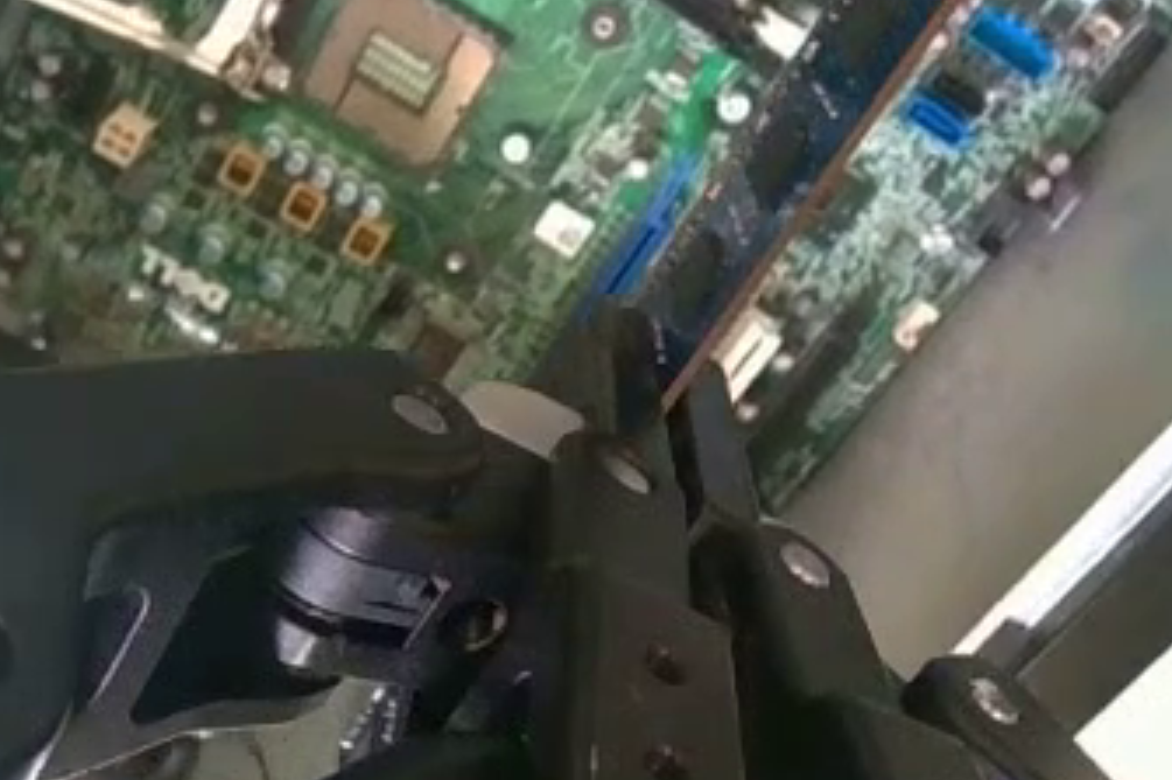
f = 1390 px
Estimate the processor chip at <400, 68>'s real width, not how big it looks in the image.
1: 0.4 in
2: 0.8 in
3: 1.6 in
4: 0.2 in
3
What depth does the camera see the processor chip at <400, 68> at?
1: 37.6 in
2: 8.4 in
3: 13.8 in
4: 22.8 in
3
